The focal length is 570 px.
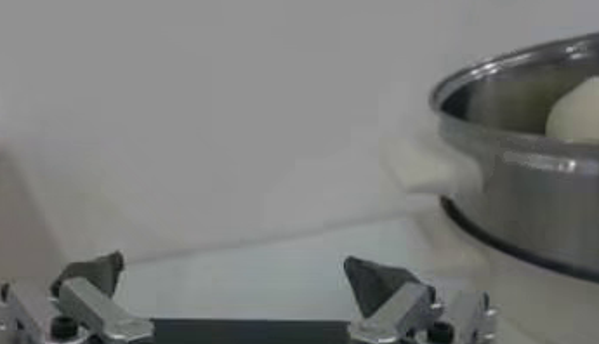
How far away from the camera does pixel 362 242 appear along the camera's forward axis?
710mm

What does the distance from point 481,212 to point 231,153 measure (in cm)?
41.1

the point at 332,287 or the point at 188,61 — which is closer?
the point at 332,287

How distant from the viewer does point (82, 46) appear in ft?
2.17

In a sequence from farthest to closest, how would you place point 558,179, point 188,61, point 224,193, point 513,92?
point 224,193 → point 188,61 → point 513,92 → point 558,179

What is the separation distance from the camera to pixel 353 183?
741 millimetres

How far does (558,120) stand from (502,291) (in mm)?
169

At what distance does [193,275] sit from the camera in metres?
0.70

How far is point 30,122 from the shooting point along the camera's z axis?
2.250ft

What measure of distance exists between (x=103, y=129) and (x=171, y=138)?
87 mm

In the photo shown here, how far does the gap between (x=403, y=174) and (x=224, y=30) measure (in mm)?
382

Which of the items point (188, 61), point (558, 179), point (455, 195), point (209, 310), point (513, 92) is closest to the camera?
point (558, 179)

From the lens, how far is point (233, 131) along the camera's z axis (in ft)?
2.33

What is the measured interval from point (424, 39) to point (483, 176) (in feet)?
1.26

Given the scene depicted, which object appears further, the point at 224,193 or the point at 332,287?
the point at 224,193

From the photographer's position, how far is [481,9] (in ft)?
2.25

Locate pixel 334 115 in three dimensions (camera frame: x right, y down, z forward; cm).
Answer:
(4.0, -7.0, 71.2)

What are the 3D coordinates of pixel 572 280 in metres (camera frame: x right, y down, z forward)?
(0.136, 0.054, 0.318)

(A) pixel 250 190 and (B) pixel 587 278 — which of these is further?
(A) pixel 250 190

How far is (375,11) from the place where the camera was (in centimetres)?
67.7

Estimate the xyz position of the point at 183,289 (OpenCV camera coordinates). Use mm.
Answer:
(-138, 138, 674)

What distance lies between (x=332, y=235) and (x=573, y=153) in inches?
18.21

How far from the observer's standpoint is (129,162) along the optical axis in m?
0.71
